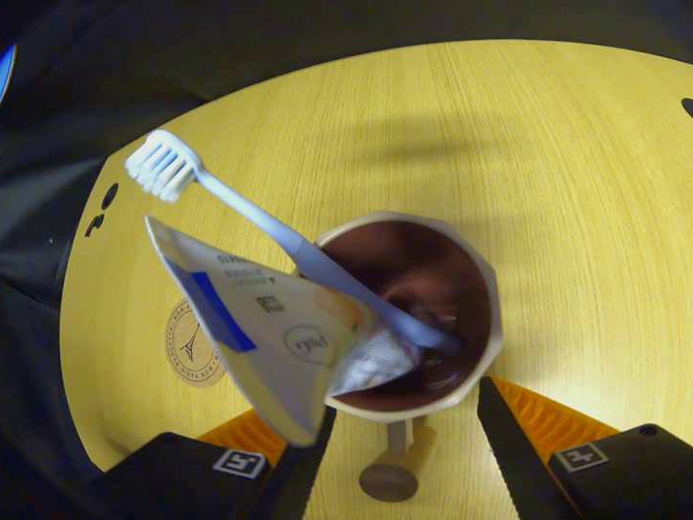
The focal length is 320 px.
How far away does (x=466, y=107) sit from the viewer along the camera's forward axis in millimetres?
226

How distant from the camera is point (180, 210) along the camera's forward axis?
31.0 cm

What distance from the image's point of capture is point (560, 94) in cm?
19.7

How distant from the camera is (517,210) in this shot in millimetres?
187

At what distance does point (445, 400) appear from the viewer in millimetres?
85

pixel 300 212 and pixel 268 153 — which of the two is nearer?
pixel 300 212

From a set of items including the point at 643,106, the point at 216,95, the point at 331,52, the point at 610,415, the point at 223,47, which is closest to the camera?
the point at 610,415

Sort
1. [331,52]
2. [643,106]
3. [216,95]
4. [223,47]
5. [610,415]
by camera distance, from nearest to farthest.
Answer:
[610,415] < [643,106] < [223,47] < [331,52] < [216,95]

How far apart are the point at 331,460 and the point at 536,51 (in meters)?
0.477

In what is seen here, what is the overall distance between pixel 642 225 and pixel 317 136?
29.0cm

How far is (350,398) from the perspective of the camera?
10.2 cm

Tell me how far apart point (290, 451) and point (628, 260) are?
22.8 centimetres

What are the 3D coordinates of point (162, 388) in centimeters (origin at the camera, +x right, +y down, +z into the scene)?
(-19.5, 14.7, 25.1)

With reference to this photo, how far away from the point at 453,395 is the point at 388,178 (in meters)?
0.188

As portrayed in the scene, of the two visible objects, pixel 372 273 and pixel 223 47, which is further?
pixel 223 47

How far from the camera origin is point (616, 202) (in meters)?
0.158

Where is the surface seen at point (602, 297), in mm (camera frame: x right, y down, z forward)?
(161, 30, 148)

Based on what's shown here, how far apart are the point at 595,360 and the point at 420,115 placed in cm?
25.7

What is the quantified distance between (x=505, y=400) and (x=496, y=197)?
15.3 cm

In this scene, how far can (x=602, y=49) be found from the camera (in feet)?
0.616

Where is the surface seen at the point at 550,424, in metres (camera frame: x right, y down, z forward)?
(0.069, 0.070, 0.079)

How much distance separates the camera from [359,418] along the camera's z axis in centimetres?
18.4
